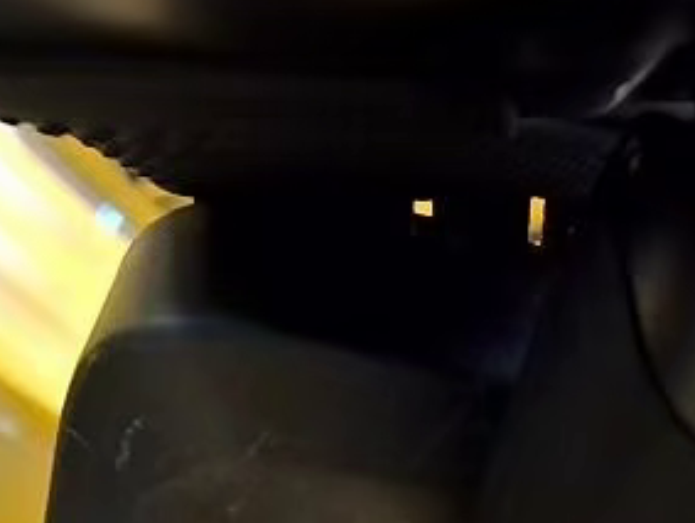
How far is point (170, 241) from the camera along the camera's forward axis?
0.081m

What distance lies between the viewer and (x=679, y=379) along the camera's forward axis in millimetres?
58

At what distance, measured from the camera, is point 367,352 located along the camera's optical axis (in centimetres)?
6.9

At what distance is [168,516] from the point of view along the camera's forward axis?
0.253 ft

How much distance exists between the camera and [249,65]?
6.1 cm

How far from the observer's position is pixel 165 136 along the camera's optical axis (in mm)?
68

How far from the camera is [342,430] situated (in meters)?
0.072

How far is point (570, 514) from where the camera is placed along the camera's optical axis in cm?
6.5

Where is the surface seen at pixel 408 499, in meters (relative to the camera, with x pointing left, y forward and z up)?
(-0.006, 0.076, -0.025)

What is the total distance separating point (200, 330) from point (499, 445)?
0.101 feet

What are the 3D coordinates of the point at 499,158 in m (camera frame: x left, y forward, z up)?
(-0.014, 0.066, 0.009)

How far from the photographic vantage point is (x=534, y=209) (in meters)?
0.077

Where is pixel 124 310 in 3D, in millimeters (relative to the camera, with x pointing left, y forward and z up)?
(22, 76, -5)

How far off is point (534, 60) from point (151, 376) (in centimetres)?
4.5
